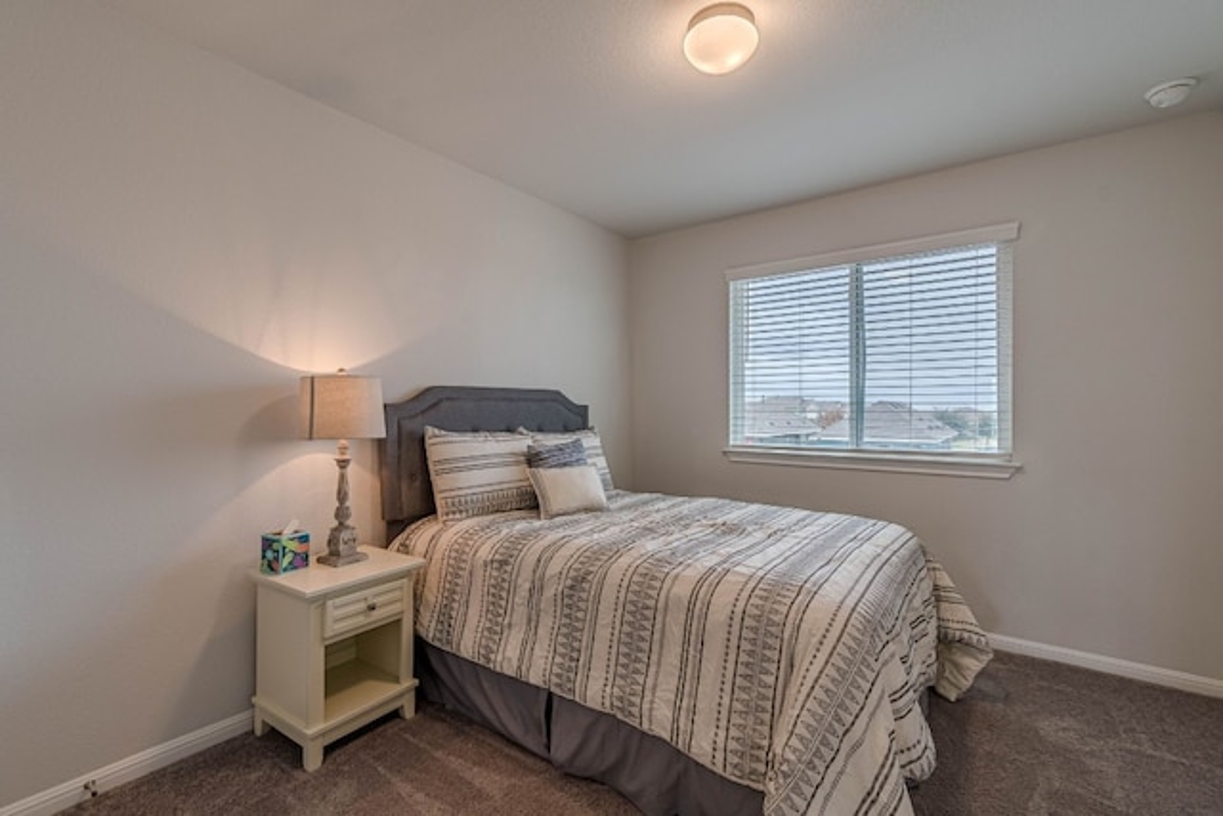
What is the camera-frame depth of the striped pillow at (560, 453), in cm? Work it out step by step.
Edge pixels: (525, 457), (585, 451)
Real size across the line of sight ≈ 30.4 cm
Size in pixels = sqrt((585 - 525)^2 + (457 - 451)^2) = 60 px
Focal length ≈ 550 px
Distance = focal length * real size / size in pixels = 550 * 30.4 / 60 = 278.7 cm
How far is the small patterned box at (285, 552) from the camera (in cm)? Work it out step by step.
Edge pixels: (260, 552), (310, 552)
Real size across the line of sight ≈ 18.4 cm
Size in pixels = 310 - 260 = 50 px
Distance = focal length * real size / size in pixels = 550 * 18.4 / 50 = 202.4 cm
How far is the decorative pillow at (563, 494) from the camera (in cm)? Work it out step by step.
Edge pixels: (534, 491), (605, 491)
Real size across the line of sight ≈ 33.8 cm
Size in pixels = 605 - 534 = 71 px
Distance = focal length * real size / size in pixels = 550 * 33.8 / 71 = 261.8 cm
